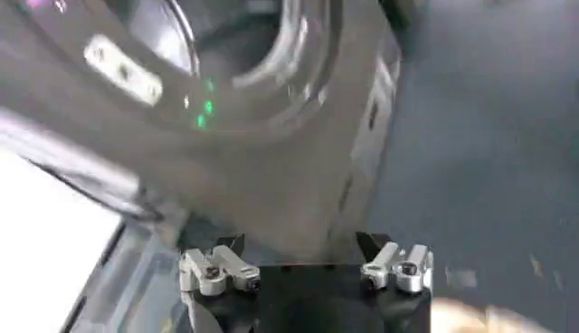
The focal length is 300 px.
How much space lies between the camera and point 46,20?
277 mm

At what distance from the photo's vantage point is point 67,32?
0.29 meters

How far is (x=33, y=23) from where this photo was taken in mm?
272
